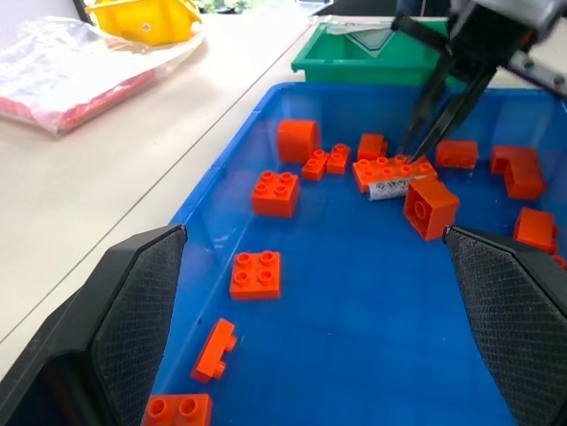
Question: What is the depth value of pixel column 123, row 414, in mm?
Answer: 63 mm

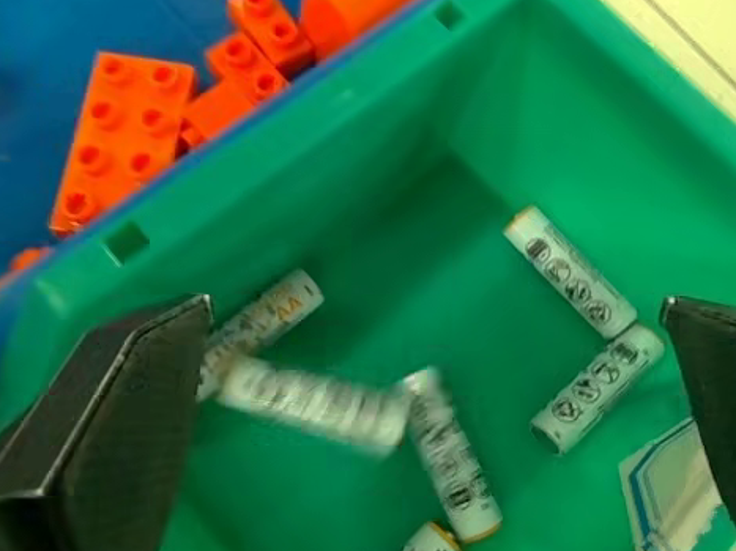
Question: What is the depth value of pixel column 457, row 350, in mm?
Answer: 209 mm

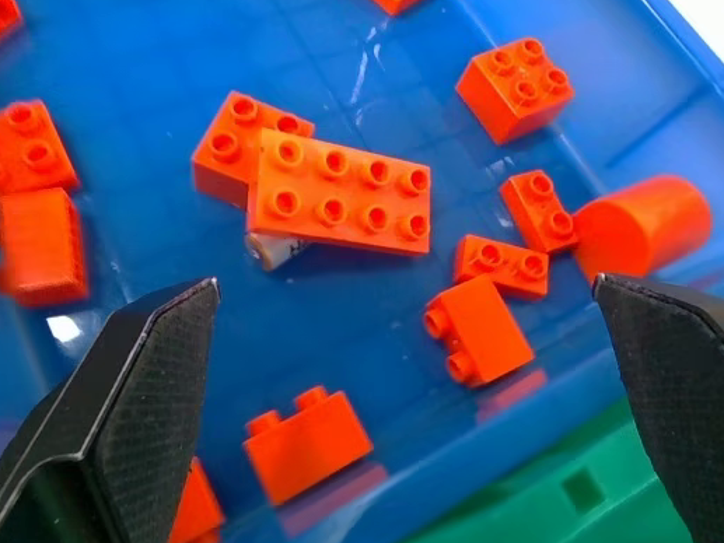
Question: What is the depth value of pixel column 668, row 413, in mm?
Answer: 85 mm

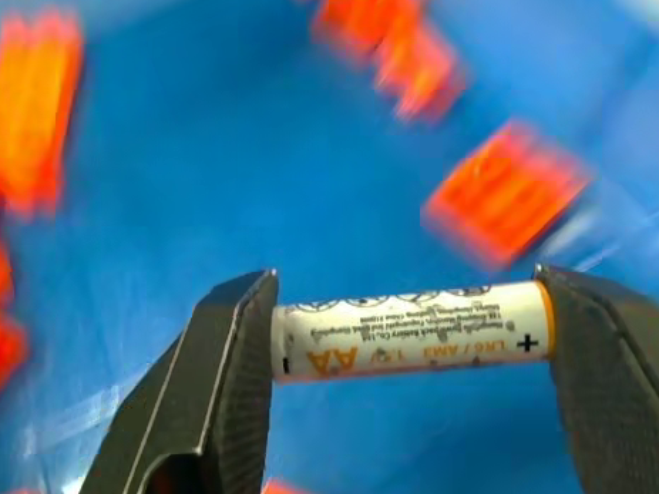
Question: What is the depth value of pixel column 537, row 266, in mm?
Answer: 101 mm

